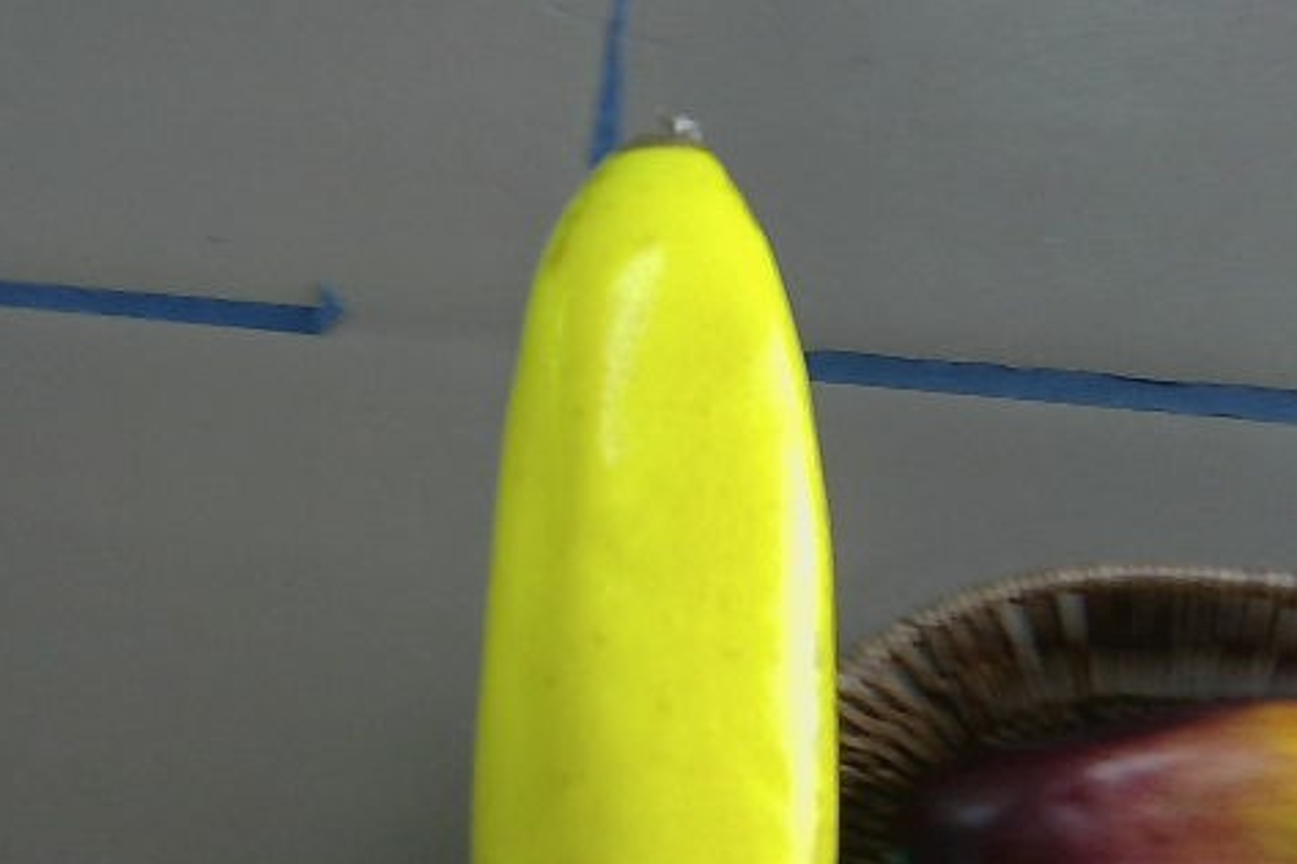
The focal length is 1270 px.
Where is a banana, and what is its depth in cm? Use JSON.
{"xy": [656, 728], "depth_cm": 11.8}
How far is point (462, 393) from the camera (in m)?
0.442
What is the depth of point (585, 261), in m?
0.139
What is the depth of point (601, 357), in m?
0.130
